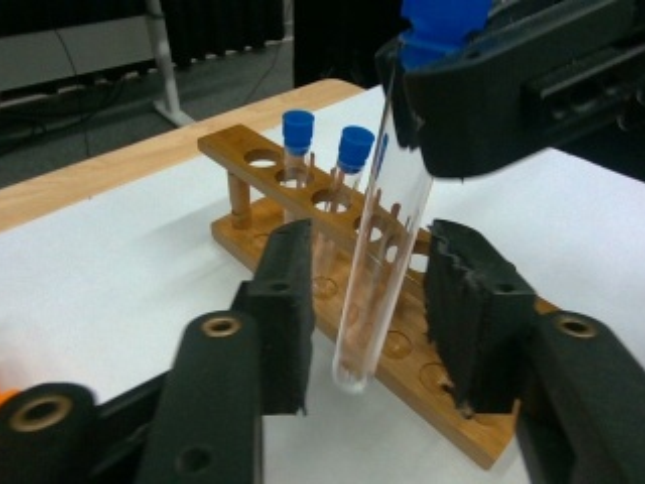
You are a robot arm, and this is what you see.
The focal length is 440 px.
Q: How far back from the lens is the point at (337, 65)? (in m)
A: 1.47 m.
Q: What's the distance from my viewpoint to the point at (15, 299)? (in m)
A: 0.29 m.
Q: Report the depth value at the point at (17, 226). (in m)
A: 0.34 m.
